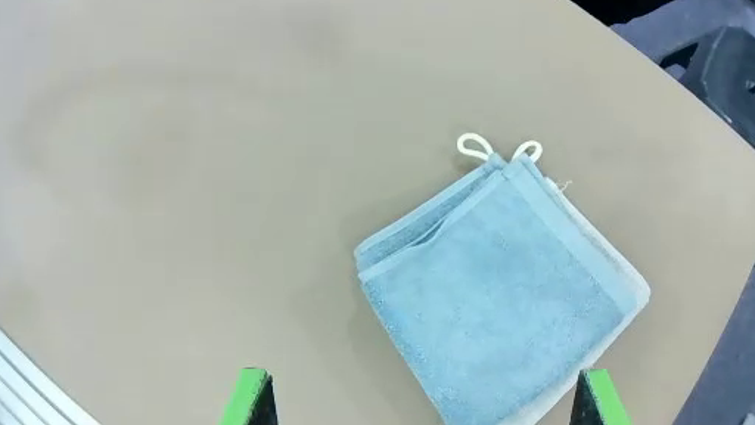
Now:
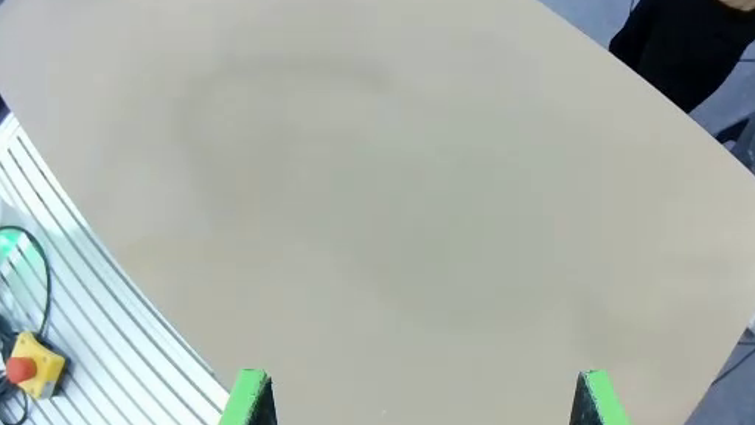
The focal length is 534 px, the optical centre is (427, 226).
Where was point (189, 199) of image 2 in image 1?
[55, 233]
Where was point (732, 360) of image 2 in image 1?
hidden
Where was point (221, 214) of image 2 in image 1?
[93, 247]
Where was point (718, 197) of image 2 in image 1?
[694, 160]
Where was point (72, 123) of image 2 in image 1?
out of view
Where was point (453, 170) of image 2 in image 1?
[364, 159]
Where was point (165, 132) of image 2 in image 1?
[21, 151]
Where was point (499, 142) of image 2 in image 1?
[420, 116]
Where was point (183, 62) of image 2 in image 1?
[33, 60]
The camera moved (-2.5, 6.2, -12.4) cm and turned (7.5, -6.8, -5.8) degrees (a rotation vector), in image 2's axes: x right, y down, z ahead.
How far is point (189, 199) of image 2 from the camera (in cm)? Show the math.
Match in image 1: (55, 233)
Lens distortion: too large to triangulate
Estimated depth ≈ 58.4 cm
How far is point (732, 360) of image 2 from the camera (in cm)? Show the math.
Match in image 1: hidden, so can't triangulate
Estimated depth ≈ 138.9 cm
